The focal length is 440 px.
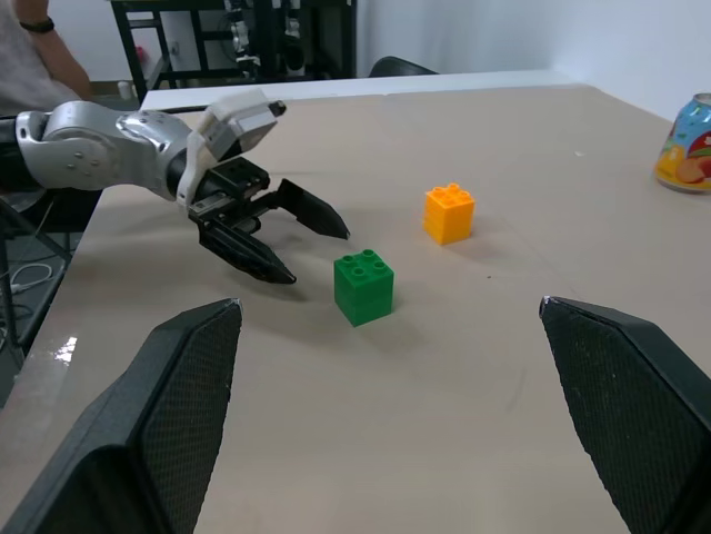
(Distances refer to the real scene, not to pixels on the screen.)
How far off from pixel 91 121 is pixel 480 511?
1.158 feet

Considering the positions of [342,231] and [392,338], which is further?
[342,231]

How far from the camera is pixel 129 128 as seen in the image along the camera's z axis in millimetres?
333

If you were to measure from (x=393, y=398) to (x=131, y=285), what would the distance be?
218mm

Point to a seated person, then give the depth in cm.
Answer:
(33,55), 98.2 cm

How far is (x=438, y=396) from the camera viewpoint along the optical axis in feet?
0.834

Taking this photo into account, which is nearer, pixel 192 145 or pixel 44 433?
pixel 44 433

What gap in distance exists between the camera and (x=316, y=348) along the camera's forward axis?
28.4 centimetres

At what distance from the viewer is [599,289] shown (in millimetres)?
332

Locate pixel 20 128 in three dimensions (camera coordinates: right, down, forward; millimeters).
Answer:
(-236, -100, 312)

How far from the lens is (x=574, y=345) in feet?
0.286

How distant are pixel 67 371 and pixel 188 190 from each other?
0.140 metres

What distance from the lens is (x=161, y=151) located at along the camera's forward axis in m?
0.330

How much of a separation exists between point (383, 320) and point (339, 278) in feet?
0.139

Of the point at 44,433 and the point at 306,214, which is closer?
the point at 44,433

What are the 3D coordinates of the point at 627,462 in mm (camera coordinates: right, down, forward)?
(45, 32, 71)

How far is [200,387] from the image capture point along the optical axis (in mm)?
75

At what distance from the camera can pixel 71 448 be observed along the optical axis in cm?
5.7
